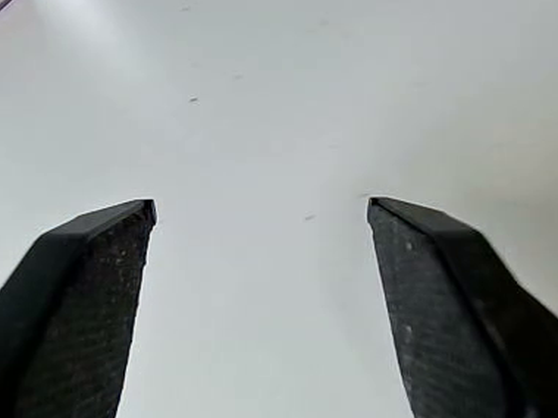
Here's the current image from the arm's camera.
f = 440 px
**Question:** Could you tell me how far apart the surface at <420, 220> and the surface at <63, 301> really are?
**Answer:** 5.9 cm or so.

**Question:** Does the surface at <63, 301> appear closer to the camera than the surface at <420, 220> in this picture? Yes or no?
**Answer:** Yes.

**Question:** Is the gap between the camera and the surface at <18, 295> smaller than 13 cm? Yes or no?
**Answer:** Yes.

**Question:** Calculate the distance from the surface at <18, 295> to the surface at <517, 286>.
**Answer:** 6.9 cm

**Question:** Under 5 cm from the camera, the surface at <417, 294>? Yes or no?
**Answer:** No.

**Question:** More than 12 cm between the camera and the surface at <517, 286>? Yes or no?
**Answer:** No.

